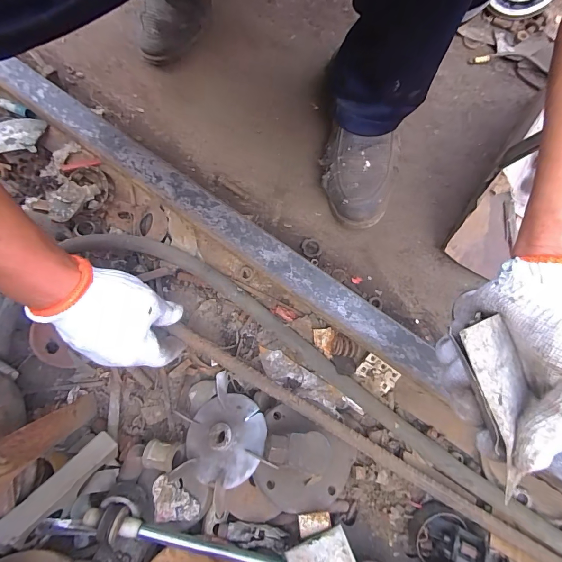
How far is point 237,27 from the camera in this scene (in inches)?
22.19

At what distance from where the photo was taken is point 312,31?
56.2cm

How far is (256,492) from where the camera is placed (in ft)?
1.196

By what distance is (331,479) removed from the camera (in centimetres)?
36.2

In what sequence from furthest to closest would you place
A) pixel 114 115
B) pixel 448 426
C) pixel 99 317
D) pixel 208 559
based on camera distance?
pixel 114 115 → pixel 448 426 → pixel 208 559 → pixel 99 317

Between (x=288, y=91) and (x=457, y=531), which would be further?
(x=288, y=91)

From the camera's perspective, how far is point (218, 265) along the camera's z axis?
44.8cm

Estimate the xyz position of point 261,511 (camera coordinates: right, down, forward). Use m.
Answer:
(-0.020, 0.238, 0.355)

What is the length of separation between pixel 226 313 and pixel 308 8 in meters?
0.526

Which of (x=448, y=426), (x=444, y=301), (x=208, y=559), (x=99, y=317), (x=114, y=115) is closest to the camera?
(x=99, y=317)

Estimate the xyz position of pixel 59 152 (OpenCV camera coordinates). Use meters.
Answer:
(-0.304, -0.177, 0.472)

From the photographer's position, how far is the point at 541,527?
1.190ft

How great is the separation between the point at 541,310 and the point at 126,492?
40.8 cm

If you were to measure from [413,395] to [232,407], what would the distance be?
21.8cm

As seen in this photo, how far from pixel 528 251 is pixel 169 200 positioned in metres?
0.343

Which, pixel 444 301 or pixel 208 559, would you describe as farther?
pixel 444 301

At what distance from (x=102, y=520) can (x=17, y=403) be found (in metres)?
0.139

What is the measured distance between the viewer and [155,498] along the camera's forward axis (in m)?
0.363

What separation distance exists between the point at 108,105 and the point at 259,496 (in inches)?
22.41

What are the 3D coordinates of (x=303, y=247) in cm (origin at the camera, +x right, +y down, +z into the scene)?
(3.1, -4.6, 47.0)

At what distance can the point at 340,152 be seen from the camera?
45.5cm

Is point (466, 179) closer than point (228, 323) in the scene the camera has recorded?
No

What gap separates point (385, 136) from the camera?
45.8 centimetres
